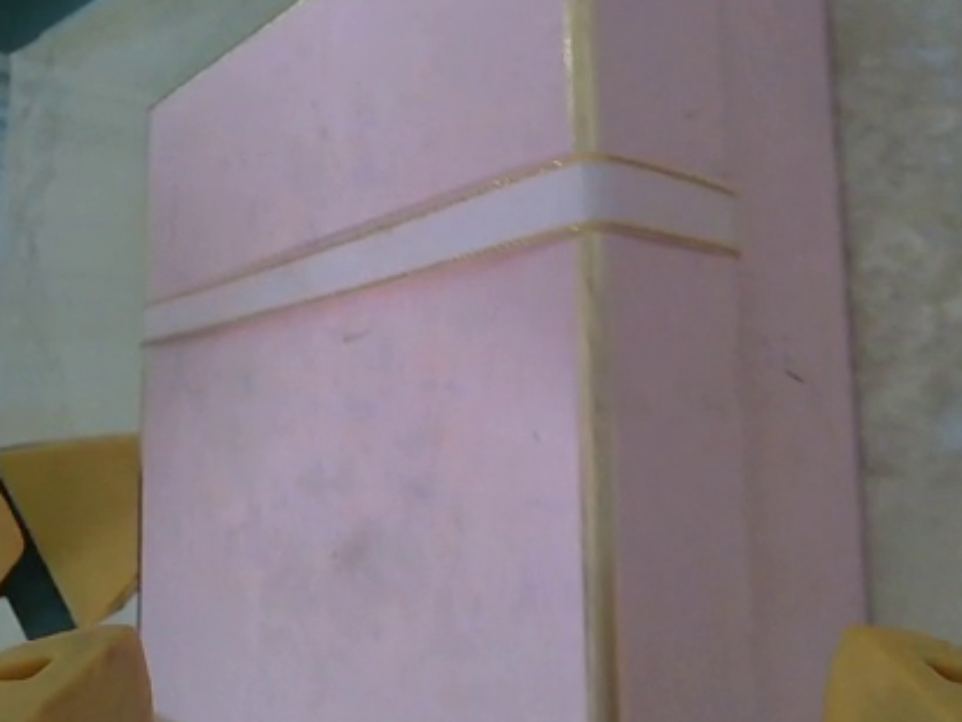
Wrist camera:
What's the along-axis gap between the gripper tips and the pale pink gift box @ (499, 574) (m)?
0.029
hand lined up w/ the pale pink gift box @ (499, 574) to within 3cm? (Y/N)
Y.
